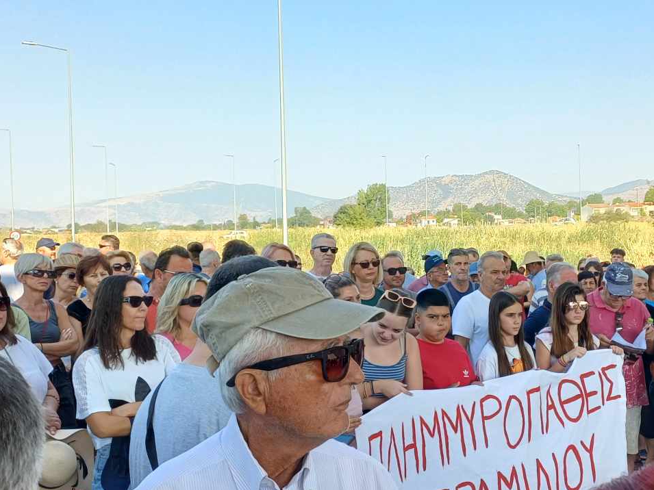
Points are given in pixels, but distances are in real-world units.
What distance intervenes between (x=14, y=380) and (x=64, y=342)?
269 inches

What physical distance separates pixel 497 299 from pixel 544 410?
3.22 feet

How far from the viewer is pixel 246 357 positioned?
2.39 metres

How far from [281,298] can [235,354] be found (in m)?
0.18

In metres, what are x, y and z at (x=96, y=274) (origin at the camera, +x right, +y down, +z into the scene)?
(-2.04, 0.27, 8.60)

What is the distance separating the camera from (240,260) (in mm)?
3497

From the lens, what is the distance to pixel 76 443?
501 cm

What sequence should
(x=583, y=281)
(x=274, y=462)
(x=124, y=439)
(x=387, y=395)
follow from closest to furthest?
(x=274, y=462)
(x=124, y=439)
(x=387, y=395)
(x=583, y=281)

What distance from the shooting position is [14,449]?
1.39m

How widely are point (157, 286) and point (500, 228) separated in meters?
37.9

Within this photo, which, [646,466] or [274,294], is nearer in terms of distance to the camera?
[646,466]

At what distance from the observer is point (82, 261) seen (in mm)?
8768

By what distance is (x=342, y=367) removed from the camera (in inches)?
95.5

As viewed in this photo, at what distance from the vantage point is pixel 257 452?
231cm

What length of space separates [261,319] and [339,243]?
4404 cm

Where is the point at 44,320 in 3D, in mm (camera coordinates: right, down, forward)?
(-2401, 657, 8276)

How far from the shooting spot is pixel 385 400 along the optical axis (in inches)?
219

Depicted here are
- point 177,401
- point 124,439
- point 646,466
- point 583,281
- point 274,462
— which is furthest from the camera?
point 583,281

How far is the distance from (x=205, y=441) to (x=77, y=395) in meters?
2.99

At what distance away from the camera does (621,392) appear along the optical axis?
6215 mm

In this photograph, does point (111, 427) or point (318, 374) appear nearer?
point (318, 374)

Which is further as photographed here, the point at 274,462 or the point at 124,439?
the point at 124,439

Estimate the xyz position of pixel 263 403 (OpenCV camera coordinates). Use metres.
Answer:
(-0.15, 0.40, 2.33)
